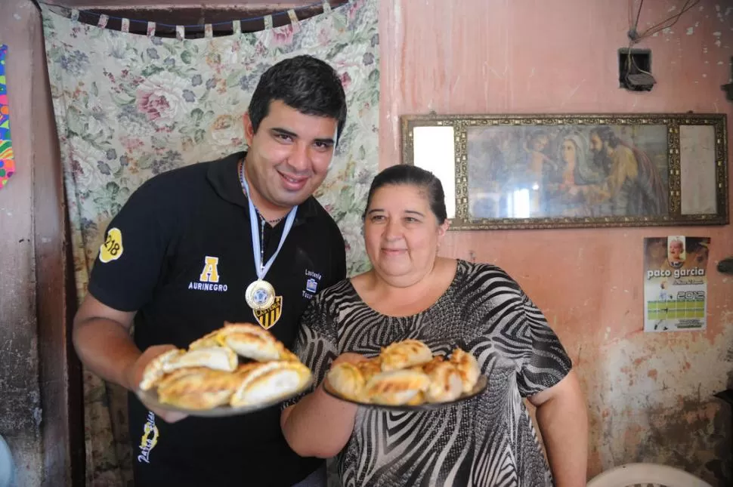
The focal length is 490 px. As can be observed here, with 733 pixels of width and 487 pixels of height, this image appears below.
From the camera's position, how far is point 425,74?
289 centimetres

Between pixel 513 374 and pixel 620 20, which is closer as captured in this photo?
pixel 513 374

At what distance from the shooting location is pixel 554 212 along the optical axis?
2910mm

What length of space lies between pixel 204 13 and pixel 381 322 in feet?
7.28

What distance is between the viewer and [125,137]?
2744 millimetres

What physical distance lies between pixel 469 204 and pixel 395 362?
174 cm

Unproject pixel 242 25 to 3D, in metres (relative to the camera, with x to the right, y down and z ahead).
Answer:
(-0.73, -1.29, 2.88)

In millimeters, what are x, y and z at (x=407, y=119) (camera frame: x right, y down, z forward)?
(241, -725, 2846)

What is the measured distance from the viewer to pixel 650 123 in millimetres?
2945

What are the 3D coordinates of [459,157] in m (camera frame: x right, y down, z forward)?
(0.55, -0.51, 2.85)

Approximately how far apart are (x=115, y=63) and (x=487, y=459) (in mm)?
2726

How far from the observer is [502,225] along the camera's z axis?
288 cm

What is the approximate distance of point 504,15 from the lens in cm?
292

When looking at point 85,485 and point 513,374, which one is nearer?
point 513,374

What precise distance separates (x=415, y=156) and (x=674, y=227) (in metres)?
1.67

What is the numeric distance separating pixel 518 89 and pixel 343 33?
3.58 feet

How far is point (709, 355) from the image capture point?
3.03 m

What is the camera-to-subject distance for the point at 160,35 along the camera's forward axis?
2945 mm

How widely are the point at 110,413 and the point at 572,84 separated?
3.36 meters

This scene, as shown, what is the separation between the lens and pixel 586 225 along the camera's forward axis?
9.57 feet
